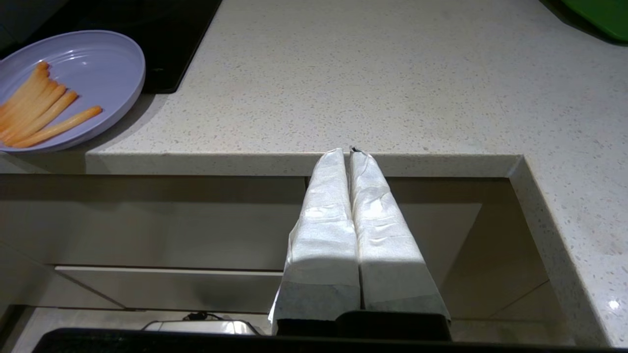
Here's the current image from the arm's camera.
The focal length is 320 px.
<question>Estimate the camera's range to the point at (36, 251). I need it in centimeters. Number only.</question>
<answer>56.3</answer>
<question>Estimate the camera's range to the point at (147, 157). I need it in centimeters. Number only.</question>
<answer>33.4</answer>
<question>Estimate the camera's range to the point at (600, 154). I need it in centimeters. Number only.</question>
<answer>30.0</answer>
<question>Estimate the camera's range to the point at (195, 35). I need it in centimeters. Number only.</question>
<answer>45.8</answer>
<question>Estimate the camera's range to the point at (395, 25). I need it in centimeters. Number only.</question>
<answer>43.1</answer>
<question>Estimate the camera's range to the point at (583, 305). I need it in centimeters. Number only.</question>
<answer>24.1</answer>
